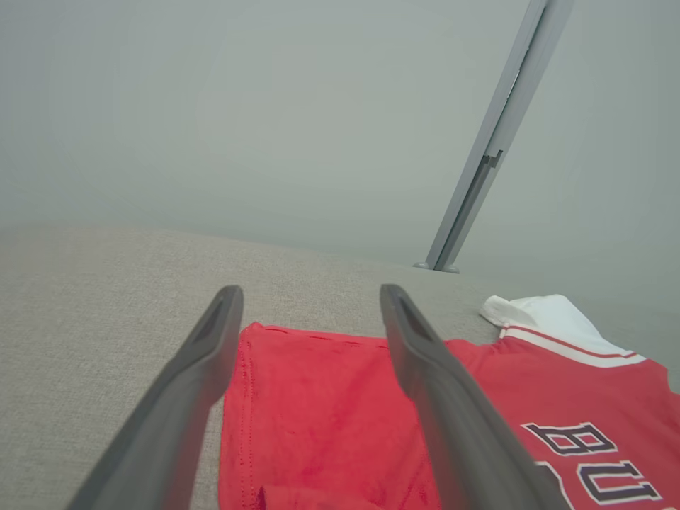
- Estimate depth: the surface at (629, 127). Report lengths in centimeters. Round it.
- 69 centimeters
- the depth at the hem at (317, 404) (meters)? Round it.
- 0.22 meters
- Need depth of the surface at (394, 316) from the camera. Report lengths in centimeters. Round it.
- 9 centimeters
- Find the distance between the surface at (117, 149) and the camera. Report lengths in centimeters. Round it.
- 60 centimeters
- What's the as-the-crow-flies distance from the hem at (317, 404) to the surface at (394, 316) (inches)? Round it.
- 6 inches
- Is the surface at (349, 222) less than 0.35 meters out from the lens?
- no
